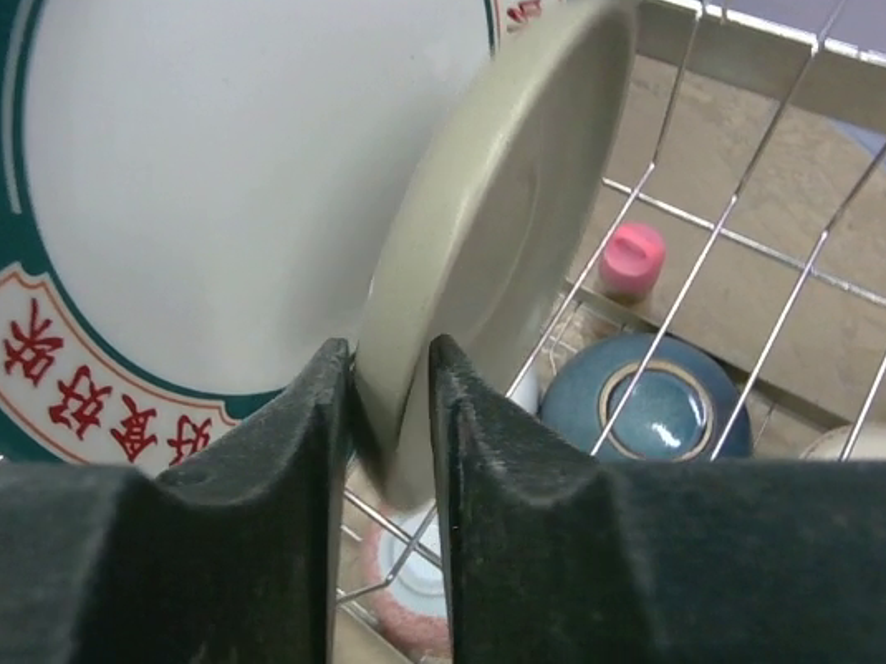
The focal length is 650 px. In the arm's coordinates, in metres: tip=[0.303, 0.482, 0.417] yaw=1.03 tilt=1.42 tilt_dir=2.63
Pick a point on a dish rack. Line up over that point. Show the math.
Dish rack: at (696, 42)
Spot straight below the gripper: (386, 344)
Error right in the picture: about 0.105 m
Error up in the picture: about 0.125 m
Picture right, in the arm's axes = (cos(yaw), sin(yaw)) = (cos(1.03), sin(1.03)) = (0.515, 0.857)
Picture up, in the arm's axes = (-sin(yaw), cos(yaw)) = (-0.857, 0.515)
Move = error right * picture right + error up * picture up = 0.105 * (0.515, 0.857) + 0.125 * (-0.857, 0.515) = (-0.053, 0.154) m
Target = tip + move = (0.303, 0.482) + (-0.053, 0.154) = (0.250, 0.636) m
Length of the move = sqrt((-0.053)^2 + 0.154^2) = 0.163 m
Lined up before the move (within 0.02 m)? 0.163 >= 0.02, so no
